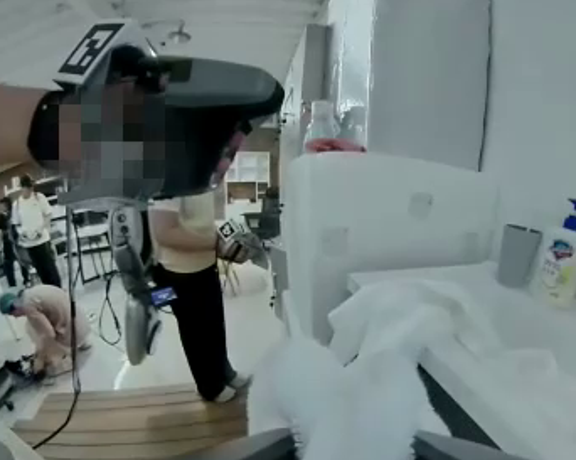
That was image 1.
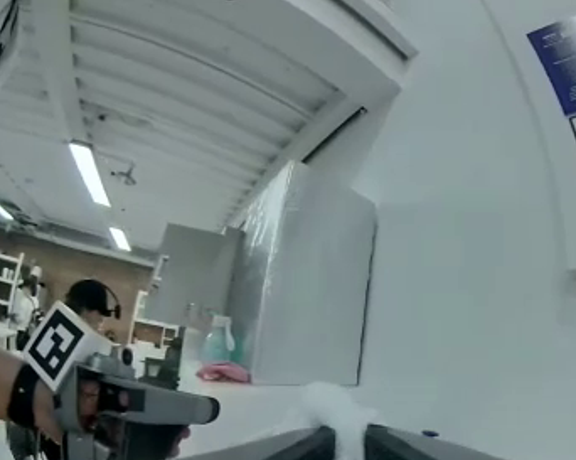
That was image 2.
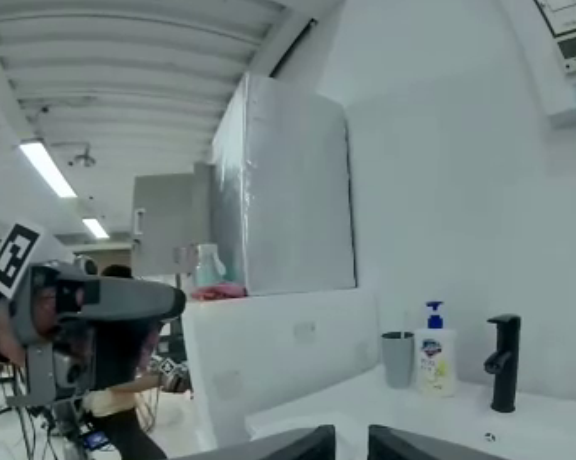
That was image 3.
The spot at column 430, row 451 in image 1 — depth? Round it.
5 centimetres
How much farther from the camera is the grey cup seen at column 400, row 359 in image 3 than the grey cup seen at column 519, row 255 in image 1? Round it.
9 centimetres
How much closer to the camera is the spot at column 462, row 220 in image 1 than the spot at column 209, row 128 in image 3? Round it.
209 centimetres
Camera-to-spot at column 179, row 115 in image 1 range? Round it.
21 centimetres
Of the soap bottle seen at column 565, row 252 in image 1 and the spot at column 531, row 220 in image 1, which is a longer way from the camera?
the spot at column 531, row 220 in image 1
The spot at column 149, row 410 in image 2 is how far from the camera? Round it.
18 centimetres
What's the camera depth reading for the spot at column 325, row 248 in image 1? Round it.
52 centimetres
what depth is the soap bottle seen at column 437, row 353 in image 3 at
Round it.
39 centimetres
